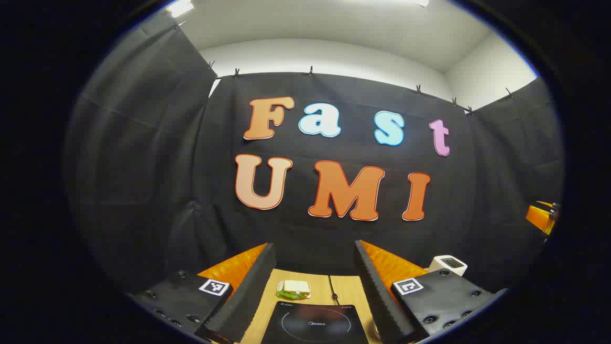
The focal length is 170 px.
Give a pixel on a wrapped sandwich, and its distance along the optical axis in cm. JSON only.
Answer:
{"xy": [293, 289], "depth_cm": 50.4}

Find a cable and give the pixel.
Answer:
[334,295]

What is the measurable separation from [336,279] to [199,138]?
1.13 m

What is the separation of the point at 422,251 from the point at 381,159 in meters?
0.64

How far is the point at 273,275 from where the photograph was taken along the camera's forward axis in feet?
2.15

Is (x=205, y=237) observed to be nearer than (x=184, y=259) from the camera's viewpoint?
No

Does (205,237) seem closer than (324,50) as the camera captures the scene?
Yes

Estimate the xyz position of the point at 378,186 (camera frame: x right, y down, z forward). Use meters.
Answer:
(0.351, 0.084, 0.756)

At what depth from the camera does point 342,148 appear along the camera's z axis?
2.605ft

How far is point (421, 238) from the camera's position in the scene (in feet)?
2.25

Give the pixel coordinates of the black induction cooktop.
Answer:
(315, 324)

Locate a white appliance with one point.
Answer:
(448, 264)

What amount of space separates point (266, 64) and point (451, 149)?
2185 mm

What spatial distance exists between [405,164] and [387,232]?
40.7 cm

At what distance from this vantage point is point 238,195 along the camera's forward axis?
0.80 metres

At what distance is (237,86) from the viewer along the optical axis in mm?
897

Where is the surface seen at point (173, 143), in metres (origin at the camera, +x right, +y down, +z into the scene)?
(-0.657, -0.155, 0.633)

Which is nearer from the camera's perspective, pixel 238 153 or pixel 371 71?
pixel 238 153

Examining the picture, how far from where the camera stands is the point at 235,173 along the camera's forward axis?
81.3 cm

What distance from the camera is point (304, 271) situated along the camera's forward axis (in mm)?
758

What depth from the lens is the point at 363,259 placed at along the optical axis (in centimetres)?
10.5
